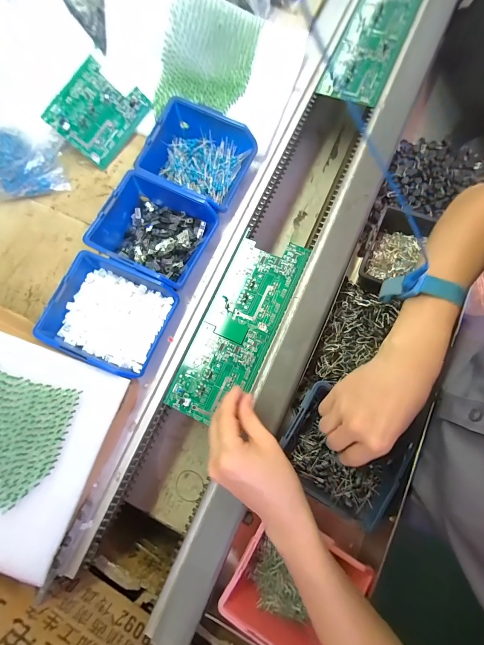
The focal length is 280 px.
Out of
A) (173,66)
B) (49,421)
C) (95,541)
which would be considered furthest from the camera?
(173,66)

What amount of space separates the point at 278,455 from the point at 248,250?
263mm

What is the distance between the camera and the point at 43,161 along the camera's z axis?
39.9cm

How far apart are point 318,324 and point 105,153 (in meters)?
0.41

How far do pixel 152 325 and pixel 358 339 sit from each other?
274 mm

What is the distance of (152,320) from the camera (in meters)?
0.36

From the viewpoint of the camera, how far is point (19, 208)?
42.0 centimetres

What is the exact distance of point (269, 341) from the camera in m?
0.37

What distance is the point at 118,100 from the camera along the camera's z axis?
42.3 cm

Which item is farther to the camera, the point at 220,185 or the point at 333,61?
the point at 333,61

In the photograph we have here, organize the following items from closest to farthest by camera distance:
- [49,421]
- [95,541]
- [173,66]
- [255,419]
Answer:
[255,419], [49,421], [95,541], [173,66]

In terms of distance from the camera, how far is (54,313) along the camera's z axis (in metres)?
0.34

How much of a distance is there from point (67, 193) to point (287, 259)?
344mm

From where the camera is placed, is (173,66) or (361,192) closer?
(361,192)

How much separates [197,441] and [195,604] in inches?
7.13

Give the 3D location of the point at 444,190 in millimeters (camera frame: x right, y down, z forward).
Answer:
(298, -195, 417)

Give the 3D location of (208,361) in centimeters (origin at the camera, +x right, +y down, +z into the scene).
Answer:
(-4.4, 5.1, 36.9)

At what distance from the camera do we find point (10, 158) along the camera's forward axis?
0.39 metres

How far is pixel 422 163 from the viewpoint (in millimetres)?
428

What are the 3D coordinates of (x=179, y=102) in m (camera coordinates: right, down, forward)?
(-0.084, -0.295, 0.380)

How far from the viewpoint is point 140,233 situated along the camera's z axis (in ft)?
1.28

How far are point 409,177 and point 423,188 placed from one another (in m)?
0.03

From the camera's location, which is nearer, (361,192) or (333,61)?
(361,192)
